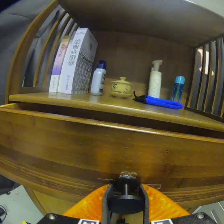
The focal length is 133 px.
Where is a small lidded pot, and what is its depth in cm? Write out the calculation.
Pixel: (121, 87)
Edges: (109, 87), (131, 87)
Size in the image = 131 - 109 = 22 px
Actual size ≈ 6.9 cm
Distance = focal length · actual size / size in the image = 133 · 6.9 / 22 = 41.7 cm
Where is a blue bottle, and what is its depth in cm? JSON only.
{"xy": [178, 88], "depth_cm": 43.2}
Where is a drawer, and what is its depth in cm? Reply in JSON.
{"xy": [114, 151], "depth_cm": 13.4}
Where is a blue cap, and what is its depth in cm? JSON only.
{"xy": [101, 64], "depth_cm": 36.8}
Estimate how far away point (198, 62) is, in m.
0.43
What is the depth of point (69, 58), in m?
0.28
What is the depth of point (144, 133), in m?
0.13
